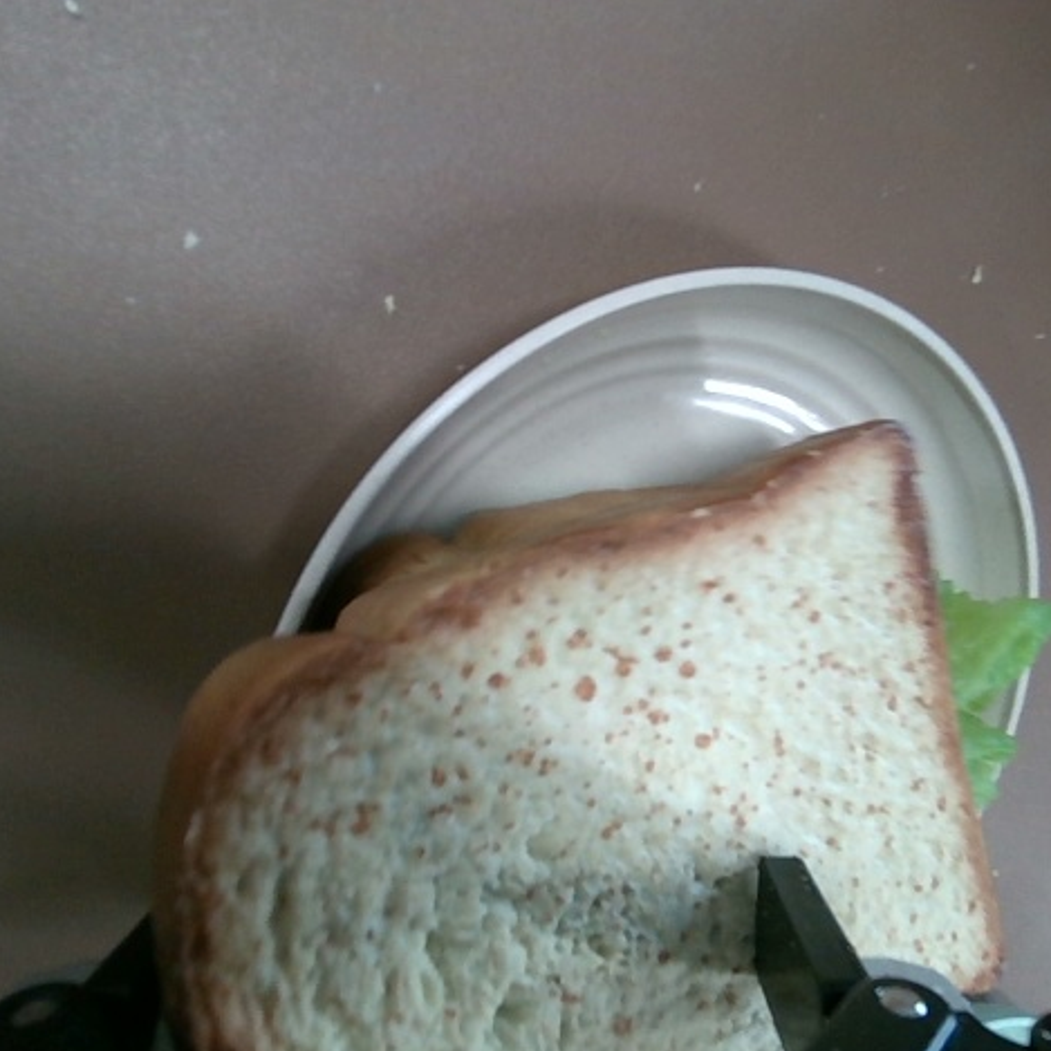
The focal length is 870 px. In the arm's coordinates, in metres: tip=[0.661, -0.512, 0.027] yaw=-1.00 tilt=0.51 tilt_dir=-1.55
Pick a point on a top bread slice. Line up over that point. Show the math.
Top bread slice: pixel (469, 821)
Spot straight below the gripper: (504, 873)
Offset right in the picture ≈ -0.015 m
Offset up in the picture ≈ 0.036 m
Picture right, in the arm's axes = (cos(yaw), sin(yaw)) = (cos(-1.00), sin(-1.00)) = (0.540, -0.841)
Picture up, in the arm's axes = (-sin(yaw), cos(yaw)) = (0.841, 0.540)
Move = offset right × picture right + offset up × picture up = -0.015 × (0.540, -0.841) + 0.036 × (0.841, 0.540) = (0.022, 0.032) m
Target = tip + move = (0.661, -0.512) + (0.022, 0.032) = (0.683, -0.480) m
Length of the move = √(0.022² + 0.032²) = 0.039 m
Lined up to begin with (within 0.02 m)? 0.039 ≥ 0.02, so no
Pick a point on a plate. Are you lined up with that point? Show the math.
Plate: pixel (677, 377)
Spot straight below the gripper: (504, 873)
Offset right in the picture ≈ 0.055 m
Offset up in the picture ≈ 0.085 m
Picture right, in the arm's axes = (cos(yaw), sin(yaw)) = (cos(-1.00), sin(-1.00)) = (0.540, -0.841)
Picture up, in the arm's axes = (-sin(yaw), cos(yaw)) = (0.841, 0.540)
Move = offset right × picture right + offset up × picture up = 0.055 × (0.540, -0.841) + 0.085 × (0.841, 0.540) = (0.101, 0.000) m
Target = tip + move = (0.661, -0.512) + (0.101, 0.000) = (0.762, -0.512) m
Length of the move = √(0.101² + 0.000²) = 0.101 m
Lined up (within 0.02 m)? 0.101 ≥ 0.02, so no
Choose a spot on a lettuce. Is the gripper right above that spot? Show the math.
Lettuce: pixel (996, 637)
Spot straight below the gripper: (504, 873)
Offset right in the picture ≈ 0.115 m
Offset up in the picture ≈ 0.029 m
Picture right, in the arm's axes = (cos(yaw), sin(yaw)) = (cos(-1.00), sin(-1.00)) = (0.540, -0.841)
Picture up, in the arm's axes = (-sin(yaw), cos(yaw)) = (0.841, 0.540)
Move = offset right × picture right + offset up × picture up = 0.115 × (0.540, -0.841) + 0.029 × (0.841, 0.540) = (0.086, -0.081) m
Target = tip + move = (0.661, -0.512) + (0.086, -0.081) = (0.747, -0.593) m
Length of the move = √(0.086² + (-0.081)²) = 0.118 m
Lined up (within 0.02 m)? 0.118 ≥ 0.02, so no
